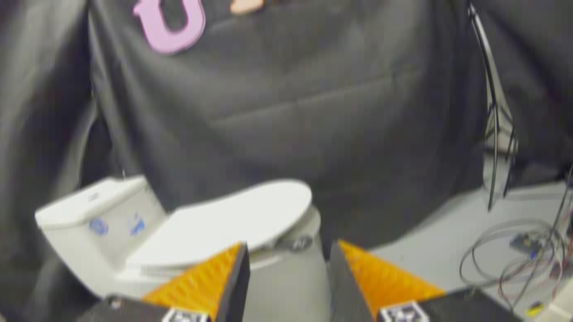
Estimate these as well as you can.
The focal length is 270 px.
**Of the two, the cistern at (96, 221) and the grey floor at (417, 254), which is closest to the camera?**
The cistern.

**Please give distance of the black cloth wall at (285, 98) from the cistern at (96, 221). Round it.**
~67 centimeters.

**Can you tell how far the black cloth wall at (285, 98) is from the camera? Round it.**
~80 centimeters.

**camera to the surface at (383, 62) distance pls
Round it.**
~74 centimeters.

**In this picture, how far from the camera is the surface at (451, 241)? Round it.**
~76 centimeters.

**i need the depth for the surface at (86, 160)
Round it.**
~69 centimeters.

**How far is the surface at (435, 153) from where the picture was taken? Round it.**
~82 centimeters.

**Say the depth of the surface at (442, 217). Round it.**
~91 centimeters.

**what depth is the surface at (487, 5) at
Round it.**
~50 centimeters.

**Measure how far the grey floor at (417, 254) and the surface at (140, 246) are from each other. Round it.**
~85 centimeters.

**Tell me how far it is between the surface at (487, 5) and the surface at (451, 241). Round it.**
~93 centimeters.

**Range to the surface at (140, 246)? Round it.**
~57 centimeters.

